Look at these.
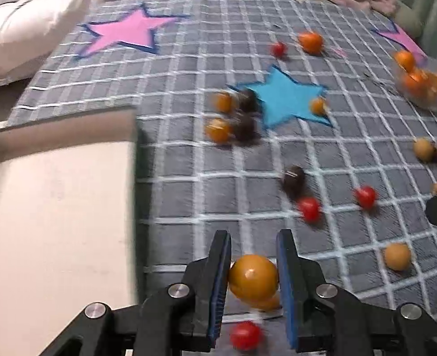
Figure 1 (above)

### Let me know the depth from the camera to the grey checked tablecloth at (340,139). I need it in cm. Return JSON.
{"value_cm": 28.6}

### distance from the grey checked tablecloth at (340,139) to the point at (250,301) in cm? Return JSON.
{"value_cm": 23.8}

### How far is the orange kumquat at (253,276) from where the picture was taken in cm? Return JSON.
{"value_cm": 10.3}

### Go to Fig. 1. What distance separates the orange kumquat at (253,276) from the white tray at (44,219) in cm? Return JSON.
{"value_cm": 21.8}

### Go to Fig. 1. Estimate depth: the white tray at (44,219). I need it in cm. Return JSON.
{"value_cm": 22.5}

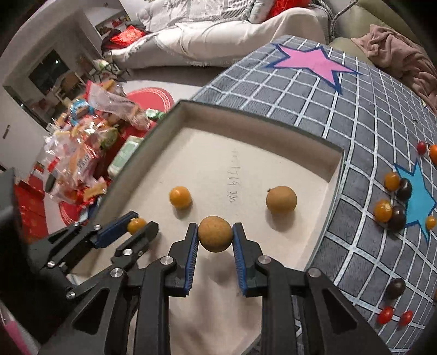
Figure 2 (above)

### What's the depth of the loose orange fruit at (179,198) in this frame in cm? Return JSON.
{"value_cm": 15.6}

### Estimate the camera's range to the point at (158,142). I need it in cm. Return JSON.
{"value_cm": 20.3}

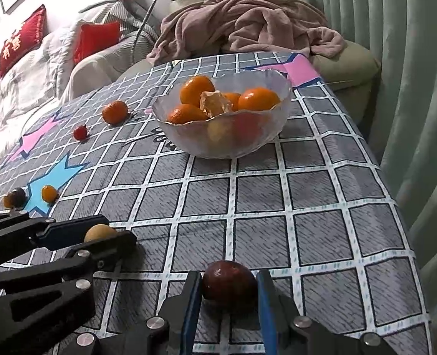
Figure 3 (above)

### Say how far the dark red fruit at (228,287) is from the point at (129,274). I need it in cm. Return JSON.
{"value_cm": 7.6}

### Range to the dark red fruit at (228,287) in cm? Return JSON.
{"value_cm": 10.0}

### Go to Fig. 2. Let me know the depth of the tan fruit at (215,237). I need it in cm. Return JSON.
{"value_cm": 10.5}

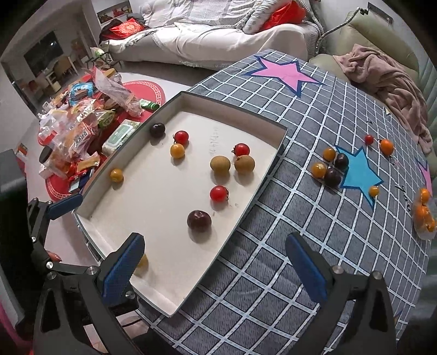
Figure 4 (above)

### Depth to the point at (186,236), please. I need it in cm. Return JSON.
{"value_cm": 19.8}

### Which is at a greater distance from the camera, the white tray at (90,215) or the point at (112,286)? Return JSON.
{"value": "white tray at (90,215)"}

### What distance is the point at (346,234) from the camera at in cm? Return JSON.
{"value_cm": 17.9}

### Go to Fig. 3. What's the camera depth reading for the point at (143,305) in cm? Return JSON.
{"value_cm": 12.1}

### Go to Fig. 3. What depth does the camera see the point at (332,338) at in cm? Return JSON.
{"value_cm": 5.6}

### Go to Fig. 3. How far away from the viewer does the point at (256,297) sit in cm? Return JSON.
{"value_cm": 10.5}

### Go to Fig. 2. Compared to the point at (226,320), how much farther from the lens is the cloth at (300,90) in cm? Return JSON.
{"value_cm": 8.9}

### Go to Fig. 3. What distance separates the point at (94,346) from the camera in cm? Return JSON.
{"value_cm": 5.3}

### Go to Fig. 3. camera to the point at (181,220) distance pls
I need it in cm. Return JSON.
{"value_cm": 16.3}

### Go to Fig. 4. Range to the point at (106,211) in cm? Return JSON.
{"value_cm": 22.0}

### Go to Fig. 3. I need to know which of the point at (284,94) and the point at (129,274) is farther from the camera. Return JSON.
{"value": "point at (284,94)"}

